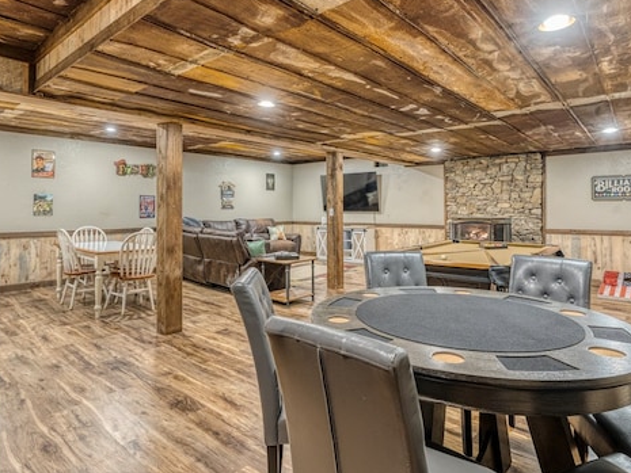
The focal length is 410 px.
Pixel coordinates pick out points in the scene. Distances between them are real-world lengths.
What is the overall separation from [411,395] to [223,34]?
6.63 ft

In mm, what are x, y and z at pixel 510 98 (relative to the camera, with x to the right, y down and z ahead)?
(1680, -1195, 3517)

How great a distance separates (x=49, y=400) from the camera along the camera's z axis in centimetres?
276

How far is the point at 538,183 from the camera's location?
7153 mm

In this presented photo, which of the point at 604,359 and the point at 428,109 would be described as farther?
the point at 428,109

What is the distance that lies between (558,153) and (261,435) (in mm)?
6914

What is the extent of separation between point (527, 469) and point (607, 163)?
6316 mm

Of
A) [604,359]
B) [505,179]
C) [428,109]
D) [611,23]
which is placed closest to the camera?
[604,359]

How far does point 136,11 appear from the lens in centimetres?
187

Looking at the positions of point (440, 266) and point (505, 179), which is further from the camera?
point (505, 179)

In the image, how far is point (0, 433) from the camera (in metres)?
2.34

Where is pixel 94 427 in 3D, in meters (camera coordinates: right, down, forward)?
(-1.30, 1.12, 2.45)

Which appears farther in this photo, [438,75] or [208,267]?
[208,267]

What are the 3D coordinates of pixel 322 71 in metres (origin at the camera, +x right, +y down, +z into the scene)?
(0.04, -1.13, 2.76)

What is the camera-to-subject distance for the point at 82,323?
4.52 meters

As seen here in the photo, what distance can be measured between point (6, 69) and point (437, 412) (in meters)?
3.52

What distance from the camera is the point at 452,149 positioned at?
6.79m

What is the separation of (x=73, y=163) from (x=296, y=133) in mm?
3858

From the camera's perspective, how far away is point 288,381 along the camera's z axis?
117 centimetres

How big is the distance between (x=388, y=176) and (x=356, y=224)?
1336mm

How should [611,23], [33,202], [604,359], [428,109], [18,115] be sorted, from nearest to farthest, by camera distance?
[604,359] → [611,23] → [428,109] → [18,115] → [33,202]

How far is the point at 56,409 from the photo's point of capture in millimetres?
2640

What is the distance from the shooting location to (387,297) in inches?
91.8
